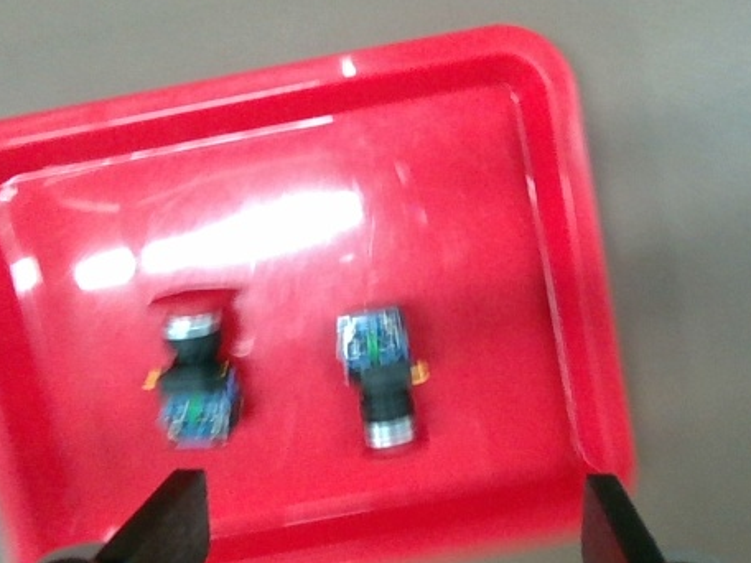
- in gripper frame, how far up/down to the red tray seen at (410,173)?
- Up 0.098 m
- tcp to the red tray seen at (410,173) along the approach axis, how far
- About 0.191 m
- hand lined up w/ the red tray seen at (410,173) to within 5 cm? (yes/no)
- No
